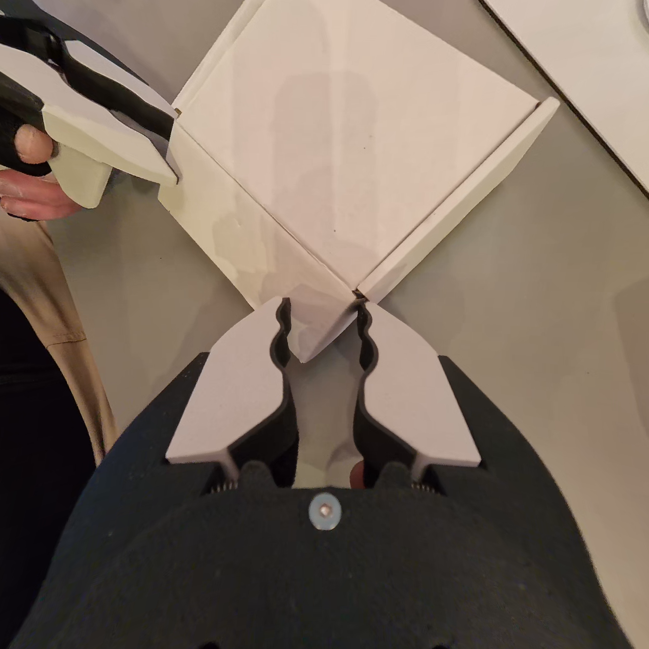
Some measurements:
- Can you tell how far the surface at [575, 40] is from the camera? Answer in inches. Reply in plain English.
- In camera coordinates, the surface at [575, 40] has a depth of 6 inches.
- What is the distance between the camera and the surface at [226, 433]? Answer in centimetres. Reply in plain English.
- In this image, the depth of the surface at [226, 433] is roughly 7 centimetres.
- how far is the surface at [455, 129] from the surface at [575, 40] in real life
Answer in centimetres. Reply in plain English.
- The surface at [575, 40] and the surface at [455, 129] sit about 11 centimetres from each other.
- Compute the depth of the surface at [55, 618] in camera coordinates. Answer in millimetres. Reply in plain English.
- The surface at [55, 618] is at a depth of 40 millimetres.
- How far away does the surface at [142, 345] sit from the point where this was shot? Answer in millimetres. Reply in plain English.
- From where the picture was taken, the surface at [142, 345] is about 217 millimetres away.
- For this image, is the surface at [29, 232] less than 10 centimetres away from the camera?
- no
